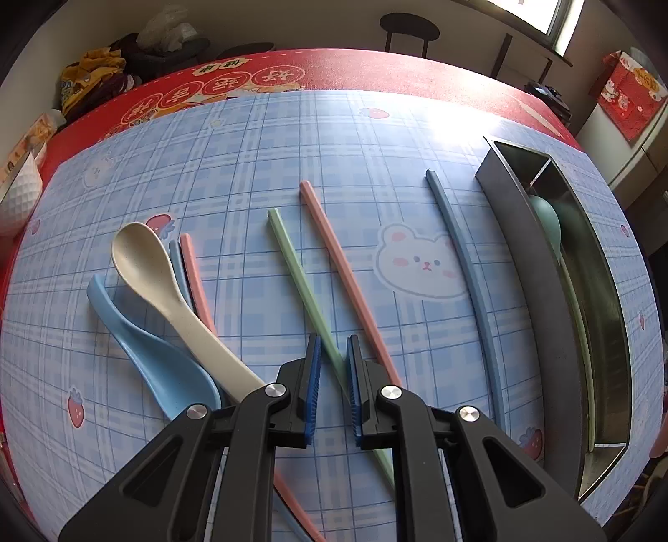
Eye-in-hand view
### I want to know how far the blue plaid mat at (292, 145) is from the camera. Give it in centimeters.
The depth is 19.1 centimeters.

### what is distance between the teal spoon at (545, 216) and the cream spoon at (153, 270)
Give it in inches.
~11.5 inches

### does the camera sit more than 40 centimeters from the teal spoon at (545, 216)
Nope

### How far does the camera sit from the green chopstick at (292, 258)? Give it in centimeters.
It's roughly 14.4 centimeters from the lens.

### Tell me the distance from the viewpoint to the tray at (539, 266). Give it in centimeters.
Looks like 12.7 centimeters.

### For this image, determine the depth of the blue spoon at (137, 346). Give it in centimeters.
It's 11.2 centimeters away.

